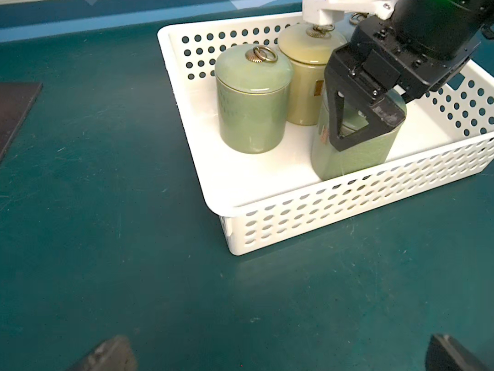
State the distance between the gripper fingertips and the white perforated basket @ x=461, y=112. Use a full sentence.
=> From the end effector fingertips to the white perforated basket it is 38.2 centimeters.
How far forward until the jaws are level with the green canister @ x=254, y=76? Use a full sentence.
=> Ignoring sideways offset, the green canister @ x=254, y=76 is ahead of the fingertips along the approach axis by 23.3 centimeters.
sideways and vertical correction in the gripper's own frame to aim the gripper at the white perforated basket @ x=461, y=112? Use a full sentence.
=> To line the gripper up with the white perforated basket @ x=461, y=112 in its own frame, it should move 22.6 centimeters right and 2.8 centimeters down.
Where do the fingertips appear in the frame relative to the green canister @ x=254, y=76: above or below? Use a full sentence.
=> In the frame, the fingertips are below the green canister @ x=254, y=76.
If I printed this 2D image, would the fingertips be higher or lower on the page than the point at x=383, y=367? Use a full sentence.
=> In the 2D image, the fingertips appear higher than the point at x=383, y=367.
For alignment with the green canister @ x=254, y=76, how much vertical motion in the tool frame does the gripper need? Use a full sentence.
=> Seen from the wrist camera, the green canister @ x=254, y=76 sits off the gripper axis vertically, at 2.8 centimeters up.
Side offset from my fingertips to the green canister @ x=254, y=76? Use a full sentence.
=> The sideways correction needed to align the end effector with the green canister @ x=254, y=76 is 2.5 centimeters left.
